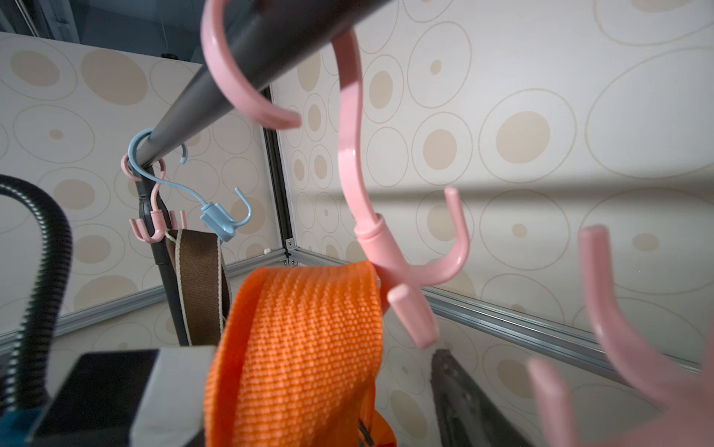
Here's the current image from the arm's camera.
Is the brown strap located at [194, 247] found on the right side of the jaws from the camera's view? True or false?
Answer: False.
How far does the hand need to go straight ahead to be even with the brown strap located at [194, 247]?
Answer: 5.4 in.
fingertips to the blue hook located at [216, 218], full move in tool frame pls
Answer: 5.8 in left; 1.0 in down; 6.7 in forward.
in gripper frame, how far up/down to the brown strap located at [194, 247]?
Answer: 1.5 in down.
